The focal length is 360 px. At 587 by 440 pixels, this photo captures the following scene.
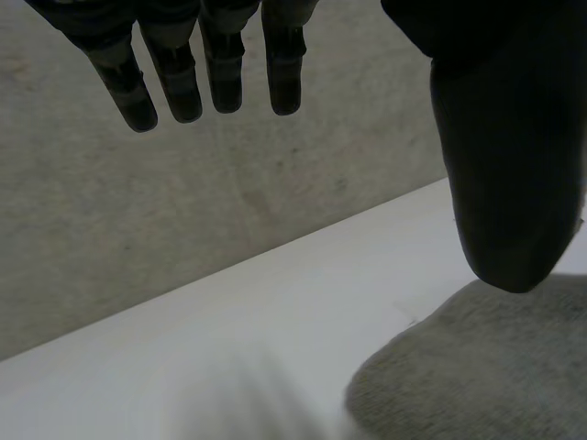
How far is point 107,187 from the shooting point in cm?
58.6

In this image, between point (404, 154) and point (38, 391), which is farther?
point (404, 154)

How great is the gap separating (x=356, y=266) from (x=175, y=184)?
13.32 inches

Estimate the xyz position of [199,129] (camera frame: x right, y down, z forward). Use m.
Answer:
(-0.166, -0.164, 0.629)

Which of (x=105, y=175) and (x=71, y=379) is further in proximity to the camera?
(x=105, y=175)

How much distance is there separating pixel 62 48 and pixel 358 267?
0.55 metres

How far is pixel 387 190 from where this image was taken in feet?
2.60

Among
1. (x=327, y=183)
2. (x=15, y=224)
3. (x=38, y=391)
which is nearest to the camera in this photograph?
(x=38, y=391)

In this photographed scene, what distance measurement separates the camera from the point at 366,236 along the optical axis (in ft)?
2.07

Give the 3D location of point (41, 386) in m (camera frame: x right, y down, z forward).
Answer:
(-0.315, 0.204, 0.445)

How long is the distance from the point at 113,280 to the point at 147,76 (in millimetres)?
345

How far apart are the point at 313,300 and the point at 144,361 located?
0.22 metres

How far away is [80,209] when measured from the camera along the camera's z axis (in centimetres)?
57.5

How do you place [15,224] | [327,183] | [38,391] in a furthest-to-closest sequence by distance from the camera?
[327,183] > [15,224] > [38,391]

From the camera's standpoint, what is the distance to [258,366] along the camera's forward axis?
1.199ft

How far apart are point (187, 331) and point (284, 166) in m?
0.36

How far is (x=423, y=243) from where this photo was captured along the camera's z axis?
0.55m

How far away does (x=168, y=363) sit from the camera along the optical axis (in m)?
0.41

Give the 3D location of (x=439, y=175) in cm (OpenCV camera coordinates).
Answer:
(34.1, -11.2, 84.3)

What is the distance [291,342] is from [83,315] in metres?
0.40

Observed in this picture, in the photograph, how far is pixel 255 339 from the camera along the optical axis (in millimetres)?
412

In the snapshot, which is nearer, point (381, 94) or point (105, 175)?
point (105, 175)

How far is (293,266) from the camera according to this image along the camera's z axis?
1.938 feet
